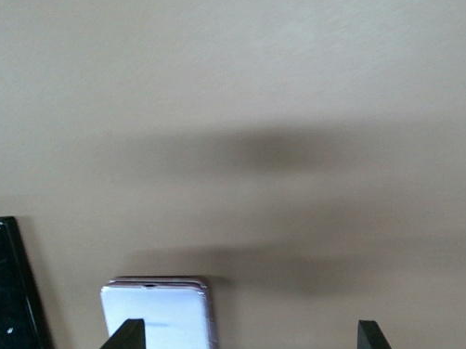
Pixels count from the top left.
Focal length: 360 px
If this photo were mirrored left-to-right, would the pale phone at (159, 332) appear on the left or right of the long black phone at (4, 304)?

Left.

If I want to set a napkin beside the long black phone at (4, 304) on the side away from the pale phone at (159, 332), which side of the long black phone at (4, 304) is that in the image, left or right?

Left.

